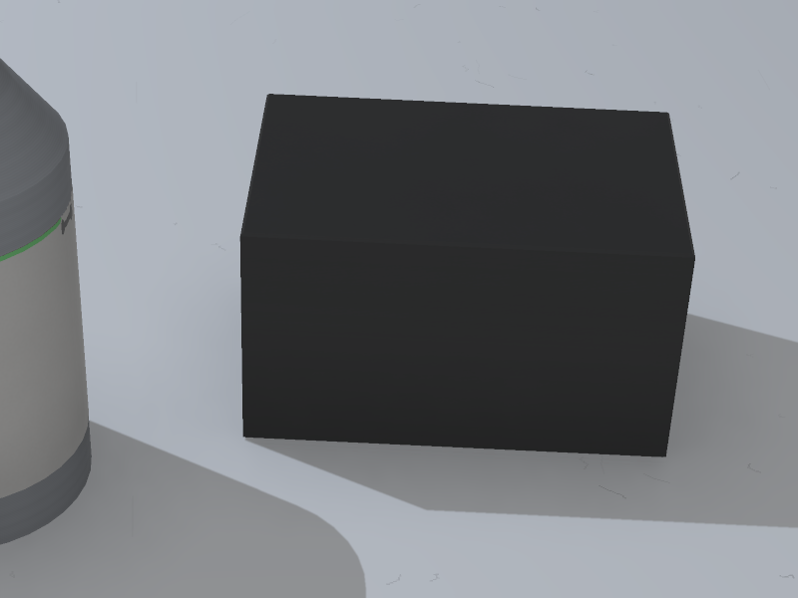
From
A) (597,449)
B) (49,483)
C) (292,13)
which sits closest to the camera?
(49,483)

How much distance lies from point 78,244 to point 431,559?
17.9cm

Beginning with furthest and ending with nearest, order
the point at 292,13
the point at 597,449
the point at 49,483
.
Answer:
the point at 292,13, the point at 597,449, the point at 49,483

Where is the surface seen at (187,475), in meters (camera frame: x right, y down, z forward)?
(-0.056, 0.047, 0.502)

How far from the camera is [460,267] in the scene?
48.2 cm

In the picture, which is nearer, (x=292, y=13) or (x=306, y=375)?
(x=306, y=375)

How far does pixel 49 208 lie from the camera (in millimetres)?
441

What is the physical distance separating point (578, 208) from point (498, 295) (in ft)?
0.11

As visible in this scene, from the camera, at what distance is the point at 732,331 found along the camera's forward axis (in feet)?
1.86

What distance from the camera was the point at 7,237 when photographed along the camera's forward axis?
43.2 centimetres

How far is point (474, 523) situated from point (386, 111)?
12.3 cm

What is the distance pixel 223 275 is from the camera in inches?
22.90

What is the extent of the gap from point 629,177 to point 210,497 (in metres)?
0.14

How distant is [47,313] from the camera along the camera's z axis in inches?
17.82

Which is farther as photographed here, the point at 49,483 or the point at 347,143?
the point at 347,143

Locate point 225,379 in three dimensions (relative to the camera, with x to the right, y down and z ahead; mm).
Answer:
(-49, 23, 538)

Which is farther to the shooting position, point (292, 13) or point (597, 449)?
point (292, 13)

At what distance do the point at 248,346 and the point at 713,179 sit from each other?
0.694 ft

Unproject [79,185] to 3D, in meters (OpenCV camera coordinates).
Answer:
(-0.106, -0.037, 0.623)

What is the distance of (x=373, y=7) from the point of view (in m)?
0.74

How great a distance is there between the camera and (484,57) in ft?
2.33

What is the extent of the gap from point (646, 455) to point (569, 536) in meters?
0.04

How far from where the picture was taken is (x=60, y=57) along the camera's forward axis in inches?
27.49
